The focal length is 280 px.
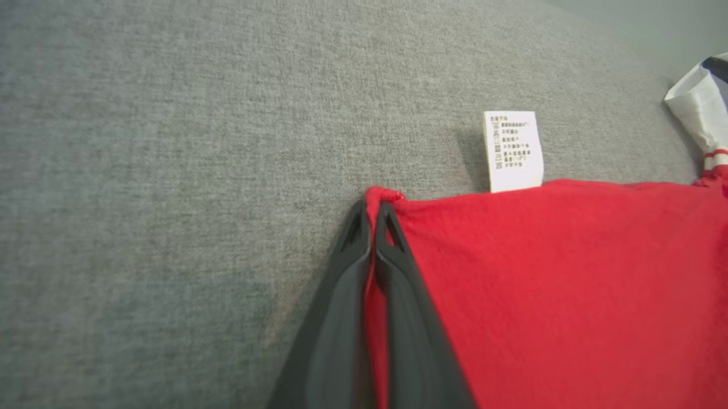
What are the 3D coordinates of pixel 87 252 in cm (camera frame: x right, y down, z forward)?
(-6.7, 1.3, 6.5)

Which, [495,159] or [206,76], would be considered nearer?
[206,76]

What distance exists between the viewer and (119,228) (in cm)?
6.9

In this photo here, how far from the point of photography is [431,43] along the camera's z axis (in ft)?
0.43

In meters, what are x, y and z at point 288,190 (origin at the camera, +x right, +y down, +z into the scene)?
(-0.023, -0.002, 0.086)

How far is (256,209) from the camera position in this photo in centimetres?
8.1

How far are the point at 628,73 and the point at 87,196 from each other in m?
0.31

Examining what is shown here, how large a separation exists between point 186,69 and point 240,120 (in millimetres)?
25

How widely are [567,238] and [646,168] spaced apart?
101 mm

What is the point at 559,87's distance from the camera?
15.5cm

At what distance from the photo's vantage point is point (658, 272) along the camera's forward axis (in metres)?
0.12

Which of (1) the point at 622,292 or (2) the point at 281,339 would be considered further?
(1) the point at 622,292

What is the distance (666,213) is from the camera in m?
0.14

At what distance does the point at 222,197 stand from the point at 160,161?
0.02 meters

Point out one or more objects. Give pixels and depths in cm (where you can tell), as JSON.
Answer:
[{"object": "white care label", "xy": [511, 150]}, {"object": "garment", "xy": [568, 284], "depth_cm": 10.6}]

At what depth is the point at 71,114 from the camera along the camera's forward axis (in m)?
0.07

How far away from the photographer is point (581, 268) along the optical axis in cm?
11.0
